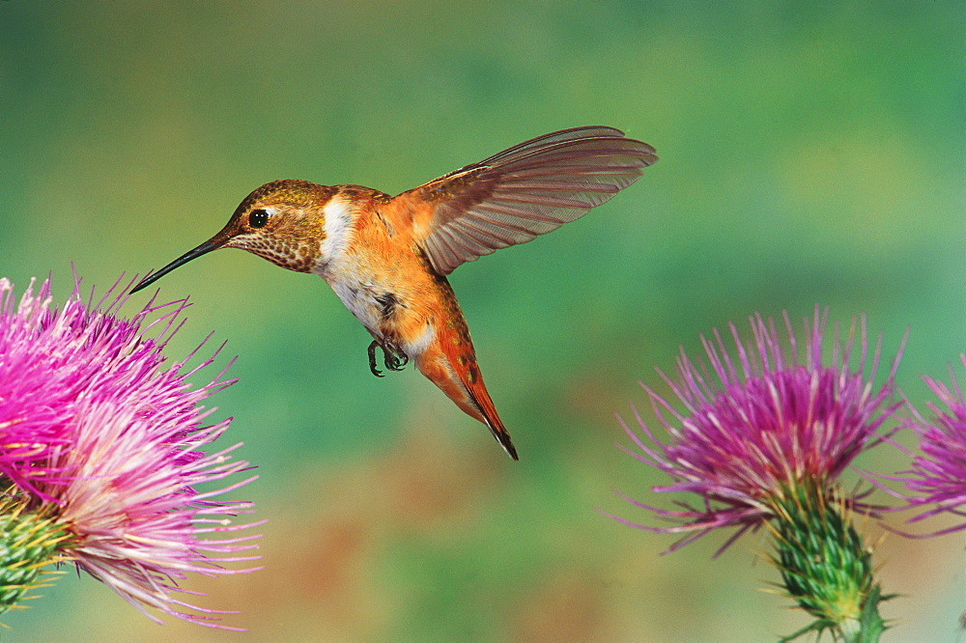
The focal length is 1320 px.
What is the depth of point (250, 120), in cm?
29.2
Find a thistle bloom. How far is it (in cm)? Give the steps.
Location: (776, 456)
Endpoints: (732, 325), (839, 632)
Size in the image = sqrt((839 - 732)^2 + (632 - 325)^2) = 325 px
Actual size ≈ 4.7 cm
Depth = focal length * actual size / size in the image = 1320 * 4.7 / 325 = 19.1 cm
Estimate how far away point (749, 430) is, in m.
0.191
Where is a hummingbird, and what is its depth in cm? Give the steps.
Location: (429, 242)
Endpoints: (135, 289), (653, 161)
Size in the image = sqrt((653 - 135)^2 + (289 - 161)^2) = 534 px
Actual size ≈ 9.5 cm
Depth = focal length * actual size / size in the image = 1320 * 9.5 / 534 = 23.5 cm
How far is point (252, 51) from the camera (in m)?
0.292
